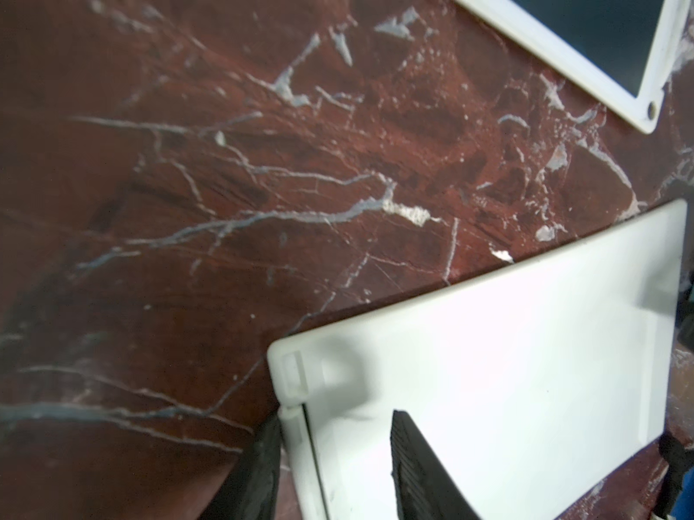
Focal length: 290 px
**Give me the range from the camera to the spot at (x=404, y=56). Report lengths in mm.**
97 mm

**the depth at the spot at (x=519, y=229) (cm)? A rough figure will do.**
13 cm

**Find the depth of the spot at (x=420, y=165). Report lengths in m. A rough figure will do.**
0.11 m

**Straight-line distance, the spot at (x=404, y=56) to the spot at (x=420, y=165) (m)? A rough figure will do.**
0.03 m

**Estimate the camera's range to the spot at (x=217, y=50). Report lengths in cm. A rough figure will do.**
7 cm

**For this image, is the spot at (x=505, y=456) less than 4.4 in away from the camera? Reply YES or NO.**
NO

